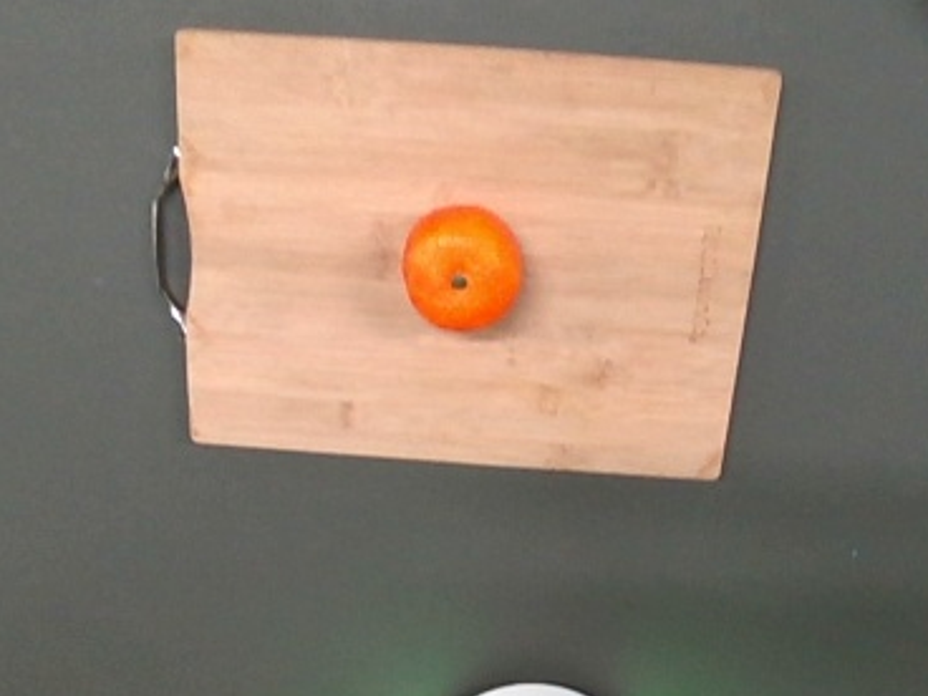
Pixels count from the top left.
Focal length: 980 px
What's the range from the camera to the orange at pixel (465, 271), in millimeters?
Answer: I'd estimate 511 mm.
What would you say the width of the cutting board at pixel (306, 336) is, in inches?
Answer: Around 12.8 in, I'd say.
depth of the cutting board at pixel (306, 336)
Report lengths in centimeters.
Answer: Its depth is about 58.2 cm.
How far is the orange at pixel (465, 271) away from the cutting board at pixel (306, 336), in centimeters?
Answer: Close to 12.2 cm.
